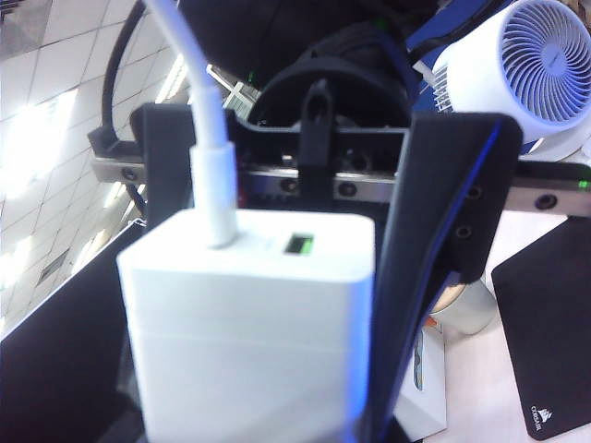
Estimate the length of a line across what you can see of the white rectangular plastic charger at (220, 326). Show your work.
Physical span: about 4.2 cm
Edge pixels: (128, 326), (368, 326)
Span in pixels = 368 - 128 = 240 px
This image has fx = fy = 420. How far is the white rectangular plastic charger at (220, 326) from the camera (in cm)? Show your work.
Depth = focal length * physical span / span in pixels = 420 * 4.2 / 240 = 7.3 cm
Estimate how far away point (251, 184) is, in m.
0.149
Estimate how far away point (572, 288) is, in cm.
54.9
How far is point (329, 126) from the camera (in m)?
0.132
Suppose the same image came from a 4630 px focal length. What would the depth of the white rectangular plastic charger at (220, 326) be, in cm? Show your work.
Depth = focal length * physical span / span in pixels = 4630 * 4.2 / 240 = 81.0 cm
